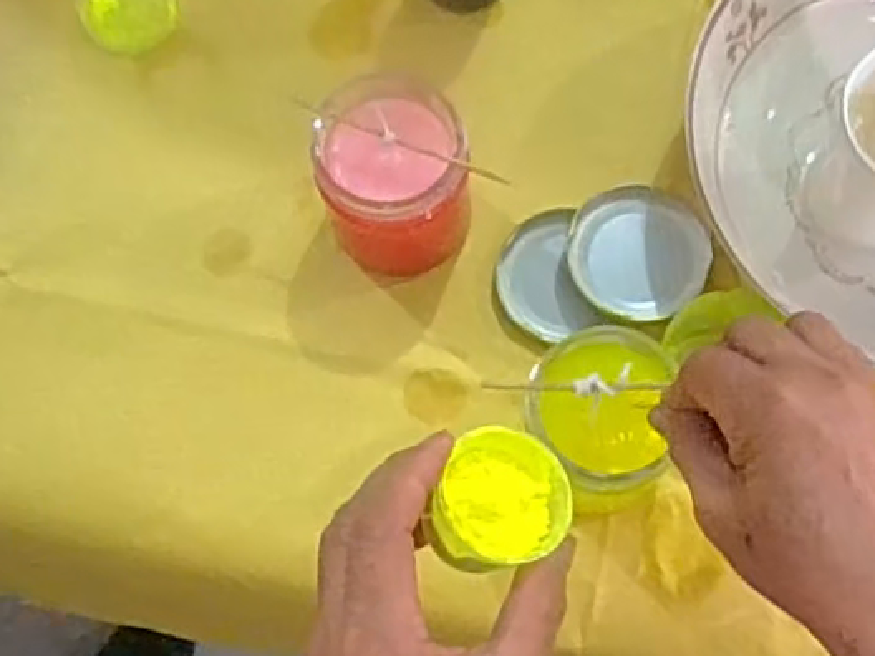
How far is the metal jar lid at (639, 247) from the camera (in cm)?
48.9
